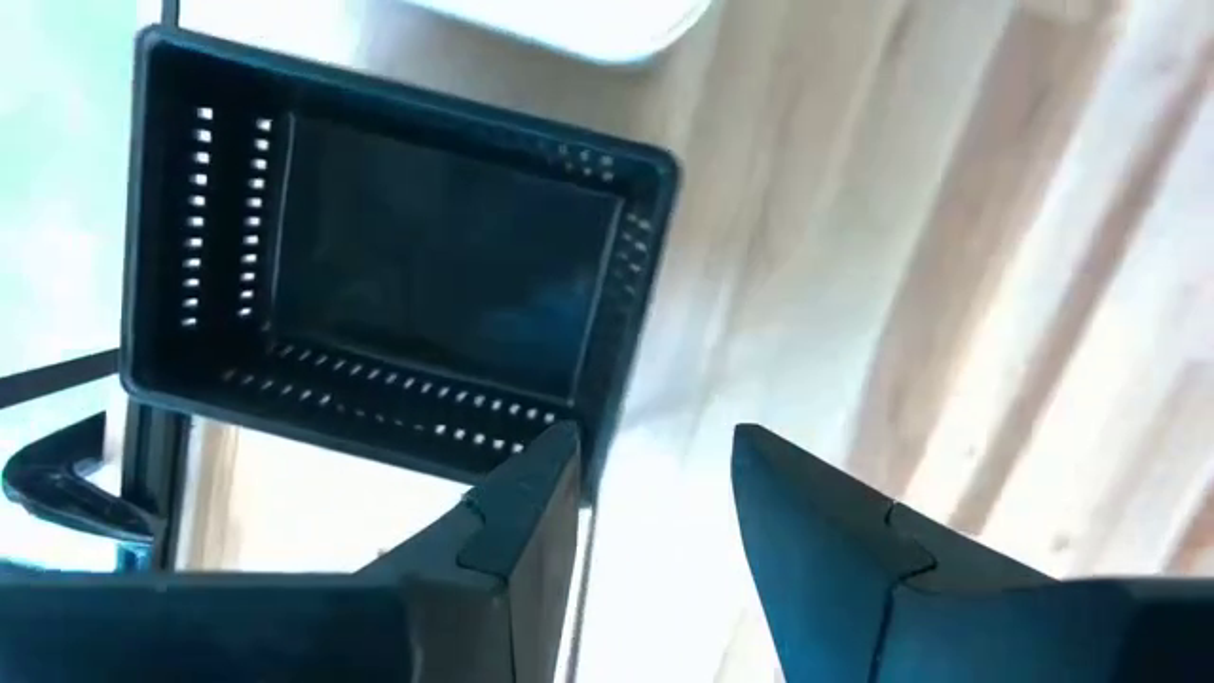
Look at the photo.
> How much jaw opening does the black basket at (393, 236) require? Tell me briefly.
roughly 111 mm
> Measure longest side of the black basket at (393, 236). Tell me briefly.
That's around 159 mm.
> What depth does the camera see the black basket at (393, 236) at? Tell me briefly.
It's 253 mm away.
